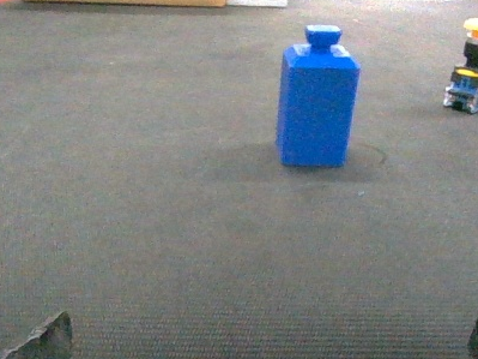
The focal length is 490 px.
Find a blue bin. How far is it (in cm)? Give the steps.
Location: (319, 72)
Edge pixels: (313, 165), (324, 25)
Size in the image = √((324 - 313)² + (165 - 25)²) = 140 px
Real size ≈ 9.2 cm
Depth = focal length · real size / size in the image = 490 · 9.2 / 140 = 32.2 cm
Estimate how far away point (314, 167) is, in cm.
34.4
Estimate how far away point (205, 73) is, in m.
0.57
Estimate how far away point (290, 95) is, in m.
0.32
